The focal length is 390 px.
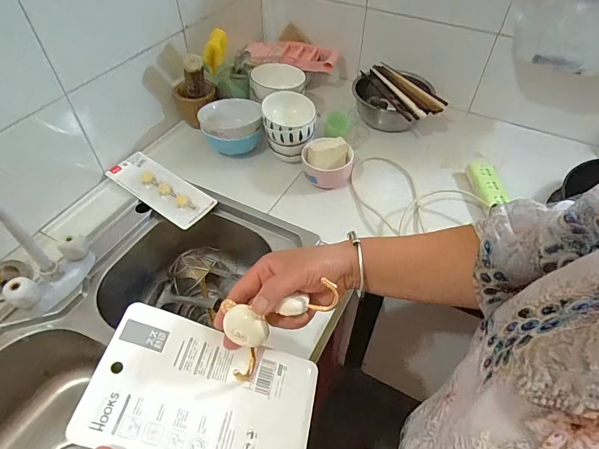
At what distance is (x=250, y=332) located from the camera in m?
0.35

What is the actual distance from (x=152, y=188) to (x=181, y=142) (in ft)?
0.55

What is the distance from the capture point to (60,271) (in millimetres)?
648

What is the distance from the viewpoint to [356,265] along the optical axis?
15.05 inches

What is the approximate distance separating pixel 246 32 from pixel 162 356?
3.546 feet

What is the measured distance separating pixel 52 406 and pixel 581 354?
2.689 feet

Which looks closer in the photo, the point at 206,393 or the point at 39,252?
the point at 206,393

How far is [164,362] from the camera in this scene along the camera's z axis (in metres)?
0.35

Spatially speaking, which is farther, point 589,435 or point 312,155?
point 312,155

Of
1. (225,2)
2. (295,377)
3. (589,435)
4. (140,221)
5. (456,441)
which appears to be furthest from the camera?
(225,2)

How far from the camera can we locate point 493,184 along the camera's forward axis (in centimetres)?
80.0

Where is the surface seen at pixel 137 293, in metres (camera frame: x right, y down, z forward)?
(-0.348, 0.147, 0.827)

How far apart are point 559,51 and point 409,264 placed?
641 millimetres

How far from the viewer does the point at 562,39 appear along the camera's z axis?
709 millimetres

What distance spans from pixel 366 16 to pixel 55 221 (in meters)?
0.94

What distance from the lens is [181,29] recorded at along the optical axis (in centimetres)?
91.4

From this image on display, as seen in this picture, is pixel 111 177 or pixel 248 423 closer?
pixel 248 423

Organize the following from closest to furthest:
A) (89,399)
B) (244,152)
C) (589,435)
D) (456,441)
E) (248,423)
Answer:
(589,435)
(456,441)
(89,399)
(248,423)
(244,152)

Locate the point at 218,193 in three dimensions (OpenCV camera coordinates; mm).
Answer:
(-172, -65, 818)

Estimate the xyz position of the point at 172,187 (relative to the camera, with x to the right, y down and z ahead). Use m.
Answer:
(-0.271, -0.079, 0.824)

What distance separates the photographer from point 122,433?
316 mm

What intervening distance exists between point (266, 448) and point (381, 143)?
740 mm

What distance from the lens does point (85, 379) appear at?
732 mm
